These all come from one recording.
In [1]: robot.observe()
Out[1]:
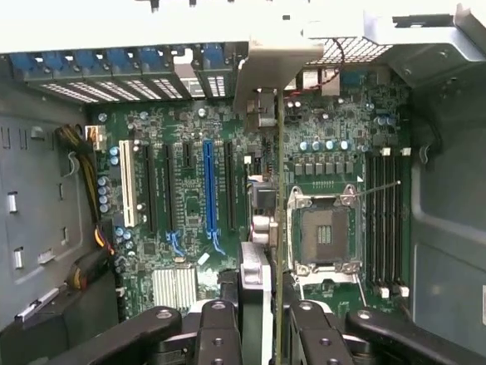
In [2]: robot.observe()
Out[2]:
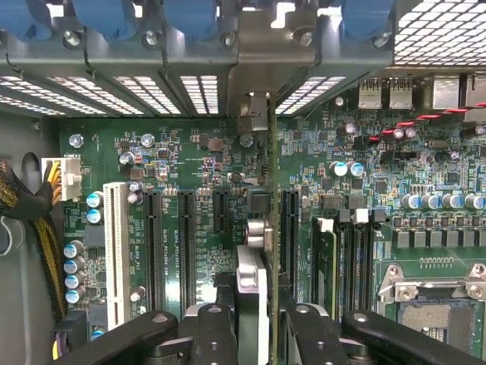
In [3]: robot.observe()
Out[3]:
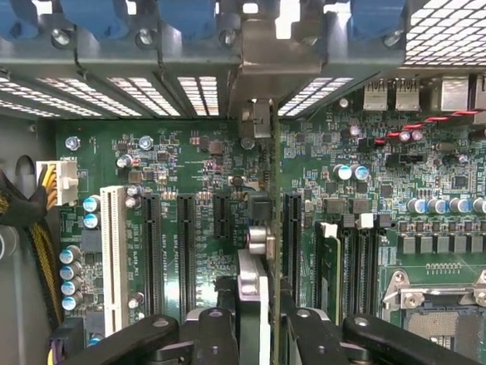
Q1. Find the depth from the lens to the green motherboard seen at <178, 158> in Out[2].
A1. 19.2 cm

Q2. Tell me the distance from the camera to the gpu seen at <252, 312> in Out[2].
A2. 11.9 cm

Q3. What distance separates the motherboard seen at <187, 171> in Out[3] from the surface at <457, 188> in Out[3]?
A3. 16.1 cm

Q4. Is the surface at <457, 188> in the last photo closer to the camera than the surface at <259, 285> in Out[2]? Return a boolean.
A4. False

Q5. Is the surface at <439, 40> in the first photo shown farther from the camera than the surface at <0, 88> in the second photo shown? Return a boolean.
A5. True

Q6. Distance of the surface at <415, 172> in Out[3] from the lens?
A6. 19.5 cm

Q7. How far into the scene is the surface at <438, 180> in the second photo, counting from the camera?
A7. 20.2 cm

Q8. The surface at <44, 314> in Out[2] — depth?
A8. 18.1 cm

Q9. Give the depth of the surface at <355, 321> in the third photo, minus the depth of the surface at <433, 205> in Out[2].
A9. -9.5 cm

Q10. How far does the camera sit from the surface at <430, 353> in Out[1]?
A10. 8.2 cm

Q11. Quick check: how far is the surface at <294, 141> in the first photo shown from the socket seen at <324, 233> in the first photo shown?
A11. 9.8 cm

